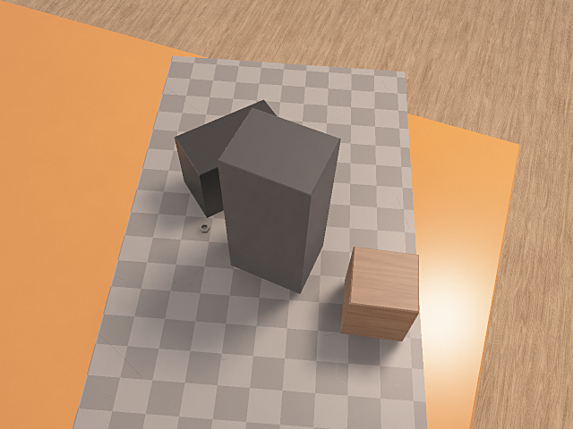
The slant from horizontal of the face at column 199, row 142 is 0 deg.
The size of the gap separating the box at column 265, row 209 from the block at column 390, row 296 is 3.5 cm.
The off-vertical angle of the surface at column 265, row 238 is 0 deg.
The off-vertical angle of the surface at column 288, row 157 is 90 deg.
